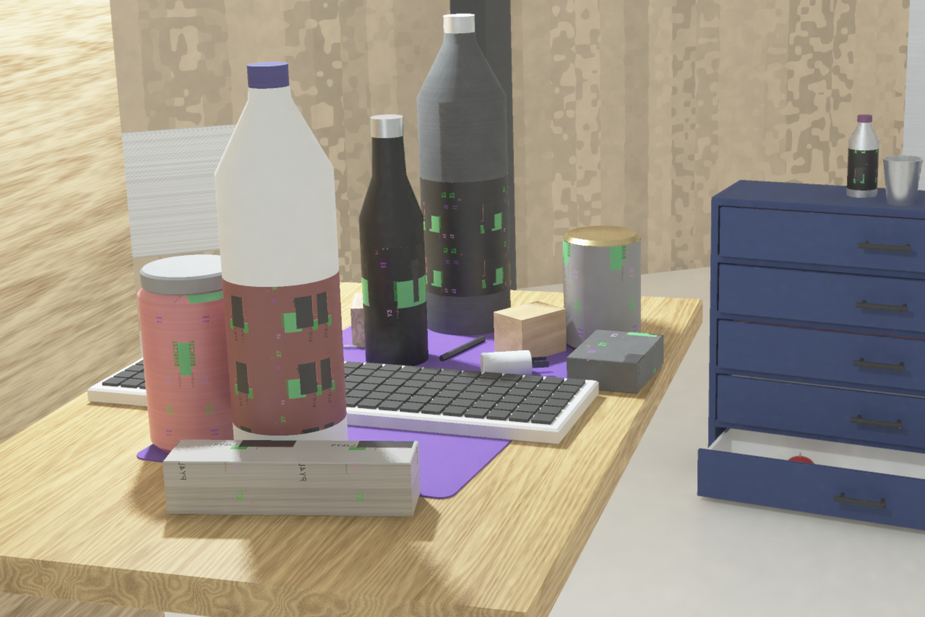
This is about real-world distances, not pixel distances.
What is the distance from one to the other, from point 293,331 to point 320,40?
3609 mm

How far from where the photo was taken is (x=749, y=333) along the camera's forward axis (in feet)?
10.66

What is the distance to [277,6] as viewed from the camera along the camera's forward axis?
4.56 metres

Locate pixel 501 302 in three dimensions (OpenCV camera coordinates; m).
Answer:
(0.039, -0.006, 1.532)

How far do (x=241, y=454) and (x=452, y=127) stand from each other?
0.48 m

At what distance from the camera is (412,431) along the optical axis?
126.0cm

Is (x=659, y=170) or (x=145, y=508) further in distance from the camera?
(x=659, y=170)

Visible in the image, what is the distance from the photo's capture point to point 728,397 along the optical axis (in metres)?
3.31

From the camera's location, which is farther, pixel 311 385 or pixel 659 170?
pixel 659 170

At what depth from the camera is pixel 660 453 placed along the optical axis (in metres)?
3.55

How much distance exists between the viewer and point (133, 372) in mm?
1390

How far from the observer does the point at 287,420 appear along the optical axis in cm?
114.0

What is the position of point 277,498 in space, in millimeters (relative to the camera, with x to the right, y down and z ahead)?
(-132, 136, 1095)

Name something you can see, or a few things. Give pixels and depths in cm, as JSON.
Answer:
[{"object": "jar", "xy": [185, 350], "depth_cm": 119.1}, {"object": "charger", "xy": [512, 362], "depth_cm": 138.3}]

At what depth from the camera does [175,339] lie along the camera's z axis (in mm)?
1189

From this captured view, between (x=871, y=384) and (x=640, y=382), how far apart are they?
6.419ft

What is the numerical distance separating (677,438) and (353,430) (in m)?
2.45

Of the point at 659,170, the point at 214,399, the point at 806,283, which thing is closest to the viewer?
the point at 214,399
